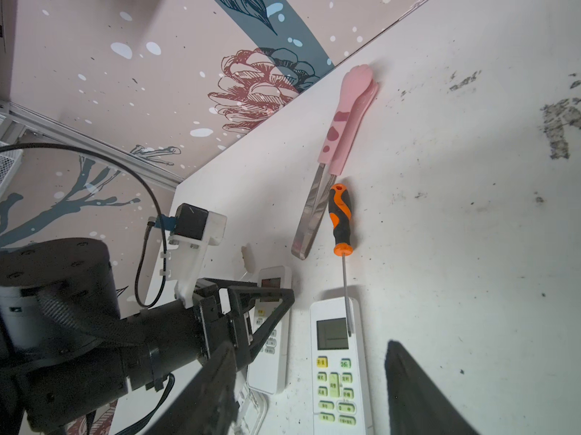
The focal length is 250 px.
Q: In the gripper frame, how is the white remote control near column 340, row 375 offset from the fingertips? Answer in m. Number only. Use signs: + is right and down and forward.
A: [0.027, 0.129, 0.071]
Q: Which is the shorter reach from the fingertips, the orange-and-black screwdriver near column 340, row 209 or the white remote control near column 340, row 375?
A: white remote control
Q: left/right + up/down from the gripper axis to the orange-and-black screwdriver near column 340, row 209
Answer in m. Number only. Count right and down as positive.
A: [0.034, 0.028]
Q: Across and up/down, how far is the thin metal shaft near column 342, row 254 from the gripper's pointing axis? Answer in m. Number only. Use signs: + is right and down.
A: [0.035, 0.062]
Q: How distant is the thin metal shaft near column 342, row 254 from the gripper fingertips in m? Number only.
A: 0.164
